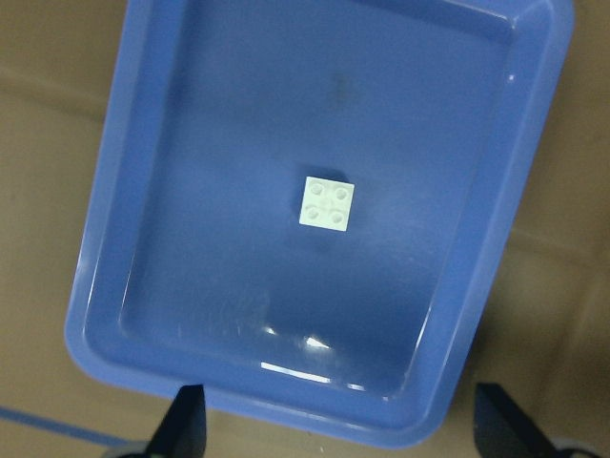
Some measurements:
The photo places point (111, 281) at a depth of 313 millimeters.
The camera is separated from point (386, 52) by 322 millimeters.
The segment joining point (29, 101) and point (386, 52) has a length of 265 millimeters.
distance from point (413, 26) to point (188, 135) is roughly 182 millimeters
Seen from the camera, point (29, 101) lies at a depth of 323 millimeters.
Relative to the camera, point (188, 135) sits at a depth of 324 millimeters.
